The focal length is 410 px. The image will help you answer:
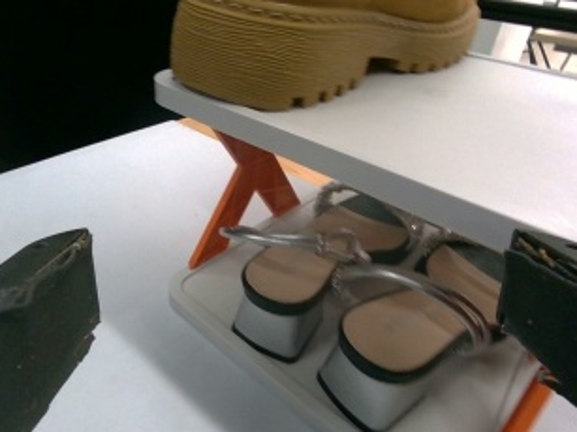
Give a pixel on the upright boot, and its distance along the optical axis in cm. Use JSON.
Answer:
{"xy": [314, 38], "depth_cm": 18.7}

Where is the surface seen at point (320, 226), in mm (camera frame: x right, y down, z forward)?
(28, 9, 377)

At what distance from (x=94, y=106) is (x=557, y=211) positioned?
1.308 meters

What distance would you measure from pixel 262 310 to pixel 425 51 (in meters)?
0.203

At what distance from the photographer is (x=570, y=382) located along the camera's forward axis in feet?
0.249

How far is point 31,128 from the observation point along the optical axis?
1063 mm

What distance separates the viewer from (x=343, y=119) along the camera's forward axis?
0.197 m

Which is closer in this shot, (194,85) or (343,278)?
(194,85)

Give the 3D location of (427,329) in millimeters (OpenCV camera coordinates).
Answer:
(80, 66, 241)

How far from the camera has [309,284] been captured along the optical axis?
0.261m

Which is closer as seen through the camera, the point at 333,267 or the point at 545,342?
the point at 545,342

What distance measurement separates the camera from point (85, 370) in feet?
0.833

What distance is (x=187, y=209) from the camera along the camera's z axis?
414 mm

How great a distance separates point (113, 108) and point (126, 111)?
0.174 ft

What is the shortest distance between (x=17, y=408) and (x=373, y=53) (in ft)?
0.788

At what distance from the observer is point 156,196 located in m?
0.427

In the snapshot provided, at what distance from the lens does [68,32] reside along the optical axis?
1049 millimetres

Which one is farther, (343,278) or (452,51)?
(452,51)
